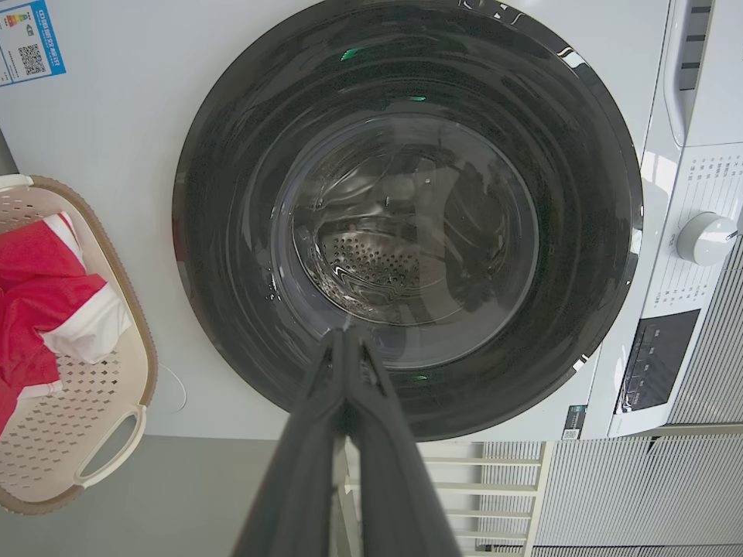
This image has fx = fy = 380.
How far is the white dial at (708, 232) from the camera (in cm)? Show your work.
True span ≈ 5.1 cm
Edge pixels: (697, 264), (715, 214)
Span in pixels = √((715 - 697)² + (264 - 214)²) = 53 px
Depth = focal length · true span / span in pixels = 380 · 5.1 / 53 = 36.6 cm
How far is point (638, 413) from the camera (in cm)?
47.1
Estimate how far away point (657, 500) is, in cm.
147.1
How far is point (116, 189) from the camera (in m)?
0.39
